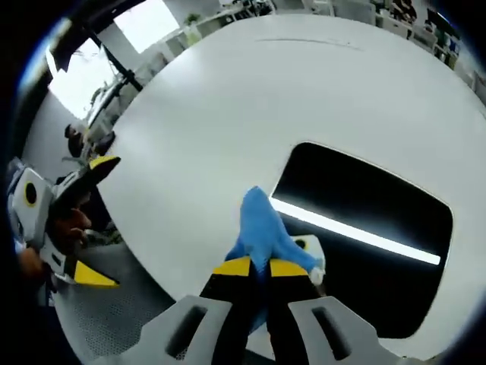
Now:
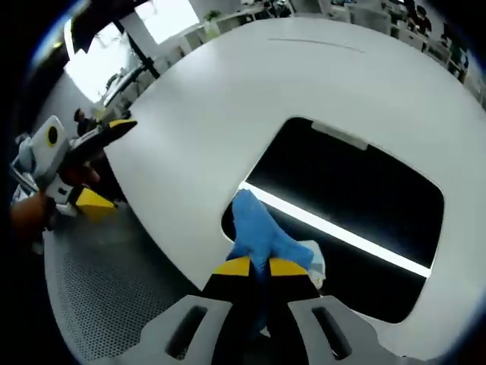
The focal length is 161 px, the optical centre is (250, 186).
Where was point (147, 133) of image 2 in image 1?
[135, 157]
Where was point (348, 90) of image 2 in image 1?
[355, 95]
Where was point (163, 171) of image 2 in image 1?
[159, 206]
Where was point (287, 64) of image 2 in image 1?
[283, 66]
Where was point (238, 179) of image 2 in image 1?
hidden
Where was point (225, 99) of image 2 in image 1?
[218, 115]
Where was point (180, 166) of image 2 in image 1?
[177, 201]
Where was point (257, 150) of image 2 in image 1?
[266, 181]
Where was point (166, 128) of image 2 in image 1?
[155, 152]
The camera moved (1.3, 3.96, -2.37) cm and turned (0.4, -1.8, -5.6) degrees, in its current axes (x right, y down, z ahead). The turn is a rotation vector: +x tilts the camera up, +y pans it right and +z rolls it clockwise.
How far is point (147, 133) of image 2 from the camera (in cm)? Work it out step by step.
In image 1: (135, 157)
Lens distortion: too large to triangulate
Depth ≈ 28.8 cm
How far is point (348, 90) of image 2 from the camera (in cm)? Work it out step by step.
In image 1: (355, 95)
Lens distortion: too large to triangulate
Depth ≈ 18.5 cm
